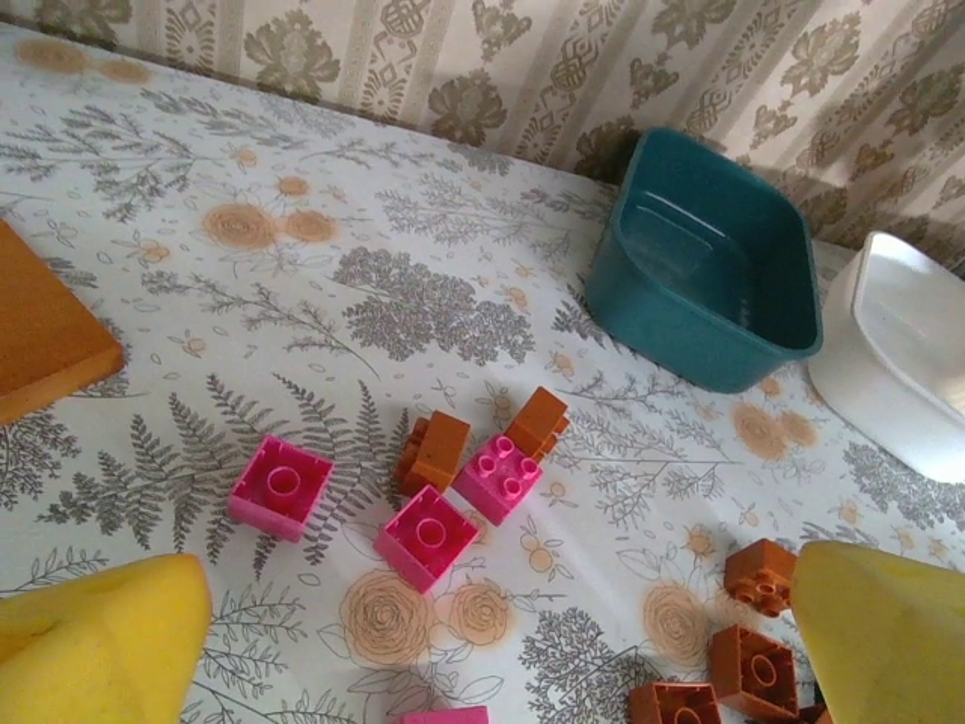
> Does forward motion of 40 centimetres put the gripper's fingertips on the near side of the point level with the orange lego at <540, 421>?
No
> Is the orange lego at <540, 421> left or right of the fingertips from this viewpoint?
Right
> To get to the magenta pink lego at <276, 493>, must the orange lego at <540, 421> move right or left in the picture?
Left
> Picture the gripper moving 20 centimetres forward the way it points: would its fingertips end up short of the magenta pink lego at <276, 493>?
No
